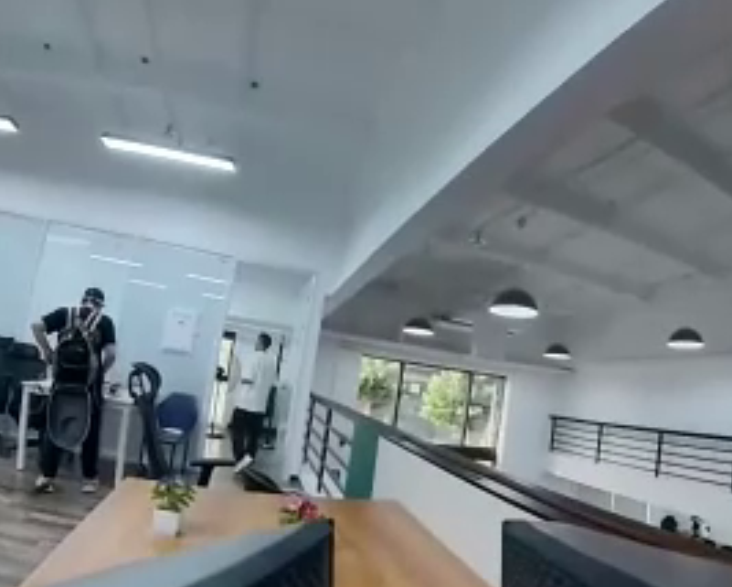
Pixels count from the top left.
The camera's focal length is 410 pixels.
**Question:** Distance of the spot at 75,89 from the lens (m)?
**Answer:** 3.68 meters

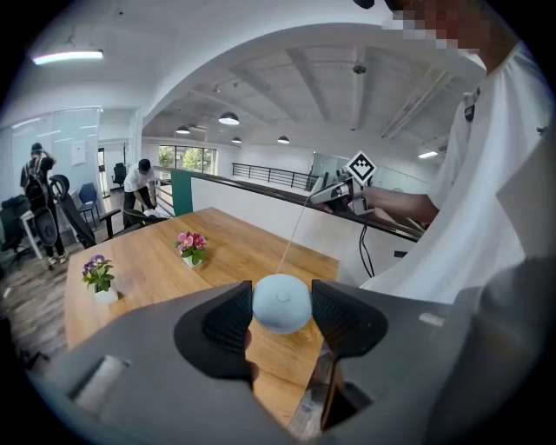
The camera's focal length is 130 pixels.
**Question:** Distance of the spot at 320,131 from the lens (m)?
**Answer:** 5.08 meters

